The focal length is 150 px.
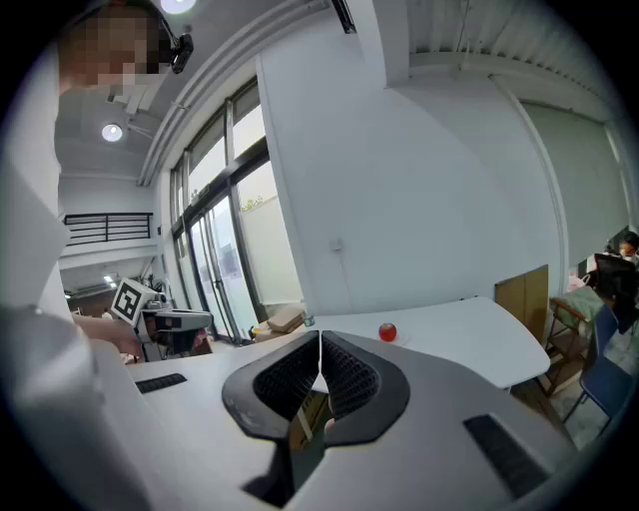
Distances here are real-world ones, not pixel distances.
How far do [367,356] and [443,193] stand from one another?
1.115 meters

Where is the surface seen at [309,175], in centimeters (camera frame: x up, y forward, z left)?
(62.3, 107.4, 9.1)

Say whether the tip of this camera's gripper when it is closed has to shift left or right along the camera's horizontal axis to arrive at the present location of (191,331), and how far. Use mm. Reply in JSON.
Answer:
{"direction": "left", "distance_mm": 235}

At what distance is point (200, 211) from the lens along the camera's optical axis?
2.116 meters

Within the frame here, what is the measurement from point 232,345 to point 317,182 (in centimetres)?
269.0

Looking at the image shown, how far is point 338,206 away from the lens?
1.020m

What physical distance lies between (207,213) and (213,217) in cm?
20.5

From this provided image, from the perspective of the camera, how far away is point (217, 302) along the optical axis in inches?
82.50

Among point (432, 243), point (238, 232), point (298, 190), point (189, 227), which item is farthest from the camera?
point (189, 227)

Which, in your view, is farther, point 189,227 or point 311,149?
point 189,227

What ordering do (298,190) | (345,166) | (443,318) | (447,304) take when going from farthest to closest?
(298,190)
(345,166)
(447,304)
(443,318)

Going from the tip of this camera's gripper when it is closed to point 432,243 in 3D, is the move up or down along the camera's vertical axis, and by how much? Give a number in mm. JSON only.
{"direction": "up", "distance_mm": 138}

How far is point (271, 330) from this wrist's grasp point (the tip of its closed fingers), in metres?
1.127

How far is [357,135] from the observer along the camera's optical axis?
90.7 centimetres

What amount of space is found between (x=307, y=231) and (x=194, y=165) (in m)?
3.395

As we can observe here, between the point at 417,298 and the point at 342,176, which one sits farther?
the point at 342,176

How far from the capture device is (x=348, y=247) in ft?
3.356

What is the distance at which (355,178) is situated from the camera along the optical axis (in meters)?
0.955

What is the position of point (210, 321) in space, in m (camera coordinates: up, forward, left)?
(-0.123, 0.234, 0.207)

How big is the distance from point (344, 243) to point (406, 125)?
96.7 centimetres

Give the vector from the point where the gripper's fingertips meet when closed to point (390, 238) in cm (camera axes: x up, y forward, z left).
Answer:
(17.2, 81.1, -45.6)

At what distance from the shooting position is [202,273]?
2287 mm

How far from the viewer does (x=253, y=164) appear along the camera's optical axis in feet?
5.399

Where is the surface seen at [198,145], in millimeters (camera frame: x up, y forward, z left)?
(2467, 2338, 2714)

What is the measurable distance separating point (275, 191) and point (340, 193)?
94.6 centimetres

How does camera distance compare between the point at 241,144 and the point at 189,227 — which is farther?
the point at 189,227

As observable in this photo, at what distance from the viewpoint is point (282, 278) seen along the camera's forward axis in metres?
1.625
